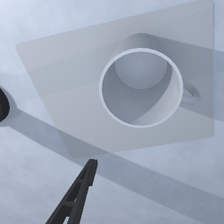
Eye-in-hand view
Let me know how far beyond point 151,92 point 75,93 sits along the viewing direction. 4.5 centimetres
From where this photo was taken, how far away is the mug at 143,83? 29.7 centimetres
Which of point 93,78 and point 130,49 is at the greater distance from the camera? point 93,78
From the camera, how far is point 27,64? 31.5 centimetres
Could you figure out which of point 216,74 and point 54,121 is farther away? point 54,121
